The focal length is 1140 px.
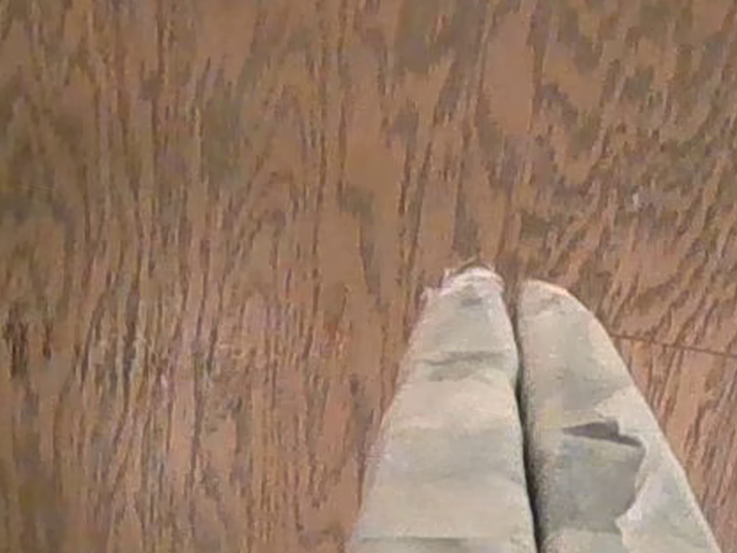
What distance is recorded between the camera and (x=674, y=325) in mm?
539

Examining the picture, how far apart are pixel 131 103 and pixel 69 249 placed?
73mm

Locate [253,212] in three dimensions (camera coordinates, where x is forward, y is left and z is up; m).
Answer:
(0.535, 0.053, 0.029)

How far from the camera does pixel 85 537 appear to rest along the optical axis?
21.21 inches

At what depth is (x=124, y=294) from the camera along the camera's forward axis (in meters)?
0.536

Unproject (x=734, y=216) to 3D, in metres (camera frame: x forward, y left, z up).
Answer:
(0.537, -0.172, 0.028)

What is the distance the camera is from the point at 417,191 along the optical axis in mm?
535

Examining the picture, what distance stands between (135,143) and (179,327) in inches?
3.40

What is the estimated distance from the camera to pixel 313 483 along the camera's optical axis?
0.538 meters

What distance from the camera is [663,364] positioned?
538 mm

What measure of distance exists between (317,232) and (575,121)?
130 millimetres

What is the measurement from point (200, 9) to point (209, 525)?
0.783ft

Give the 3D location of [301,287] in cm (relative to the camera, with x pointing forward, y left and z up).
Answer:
(53.6, 3.1, -0.6)

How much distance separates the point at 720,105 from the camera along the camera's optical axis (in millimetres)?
535

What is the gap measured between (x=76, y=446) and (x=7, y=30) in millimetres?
192

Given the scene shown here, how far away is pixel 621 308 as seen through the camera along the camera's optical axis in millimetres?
536

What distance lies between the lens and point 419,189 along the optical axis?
1.755ft
